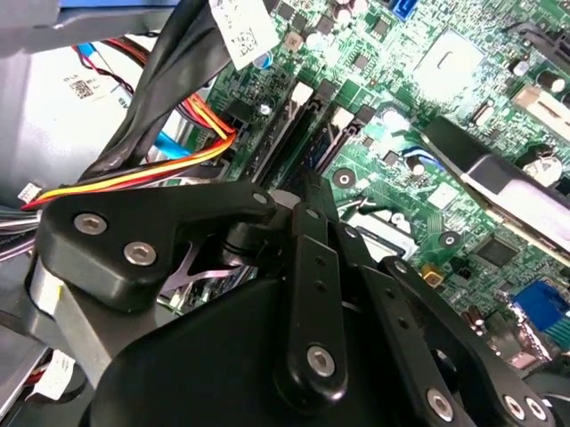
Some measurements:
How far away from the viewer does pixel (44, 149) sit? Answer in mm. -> 202 millimeters or so.
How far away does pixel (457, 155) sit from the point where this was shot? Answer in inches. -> Depth: 4.7 inches.
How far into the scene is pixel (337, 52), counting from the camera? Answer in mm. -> It's 155 millimeters away.
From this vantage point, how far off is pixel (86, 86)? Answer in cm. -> It's roughly 12.8 centimeters from the lens.
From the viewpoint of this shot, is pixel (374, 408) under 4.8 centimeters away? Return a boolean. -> false
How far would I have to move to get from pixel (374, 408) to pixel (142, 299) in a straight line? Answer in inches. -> Close to 2.0 inches.
